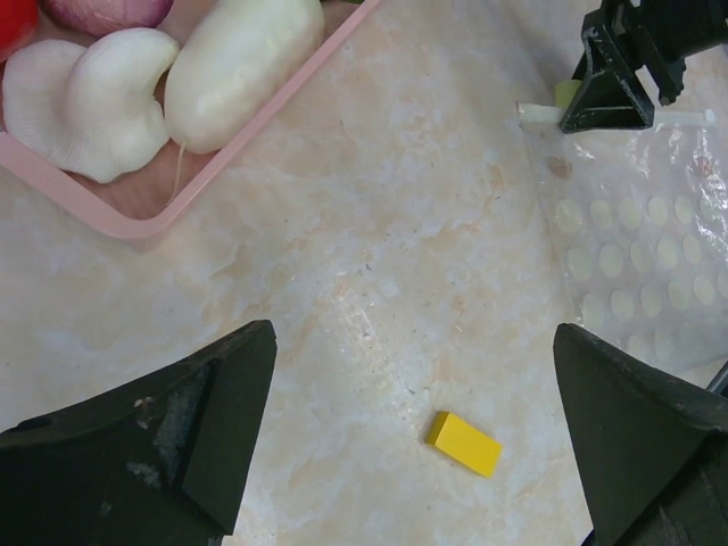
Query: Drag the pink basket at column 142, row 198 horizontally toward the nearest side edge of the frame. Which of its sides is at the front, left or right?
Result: left
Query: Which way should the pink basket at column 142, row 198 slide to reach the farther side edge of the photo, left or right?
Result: right
